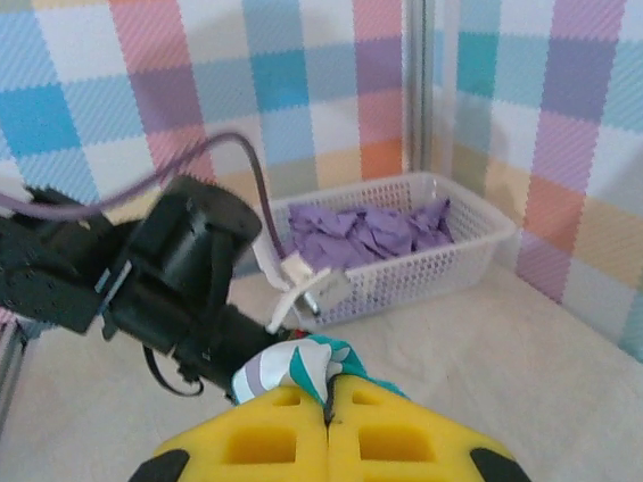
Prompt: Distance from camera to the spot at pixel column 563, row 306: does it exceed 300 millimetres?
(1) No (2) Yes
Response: 2

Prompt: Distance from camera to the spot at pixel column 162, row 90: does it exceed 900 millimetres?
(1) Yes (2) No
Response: 2

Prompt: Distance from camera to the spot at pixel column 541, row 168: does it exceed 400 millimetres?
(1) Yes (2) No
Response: 1

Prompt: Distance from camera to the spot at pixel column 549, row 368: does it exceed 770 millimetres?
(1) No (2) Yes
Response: 1

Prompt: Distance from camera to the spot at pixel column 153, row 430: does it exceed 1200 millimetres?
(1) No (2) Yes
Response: 1

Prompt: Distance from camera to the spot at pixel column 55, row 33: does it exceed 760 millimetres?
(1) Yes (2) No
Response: 2

